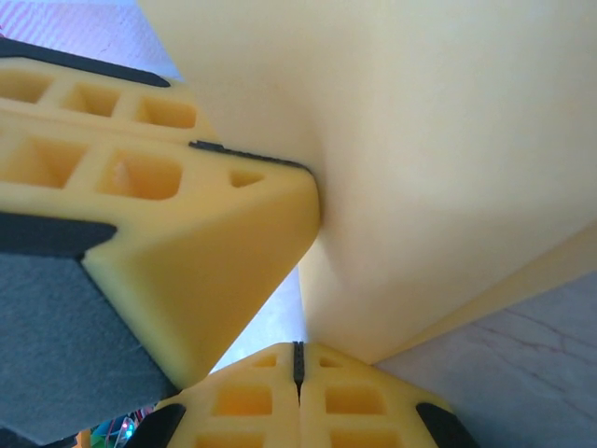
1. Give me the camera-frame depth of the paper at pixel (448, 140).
1.8 in
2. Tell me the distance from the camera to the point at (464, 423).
2.4 in
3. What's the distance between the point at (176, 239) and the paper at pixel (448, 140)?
1.4 in
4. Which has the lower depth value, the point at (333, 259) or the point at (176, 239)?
The point at (176, 239)
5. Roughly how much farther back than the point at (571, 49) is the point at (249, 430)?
0.9 in
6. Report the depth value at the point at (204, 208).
1.9 in
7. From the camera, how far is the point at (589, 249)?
1.6 in
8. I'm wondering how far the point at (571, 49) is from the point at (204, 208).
1.7 in
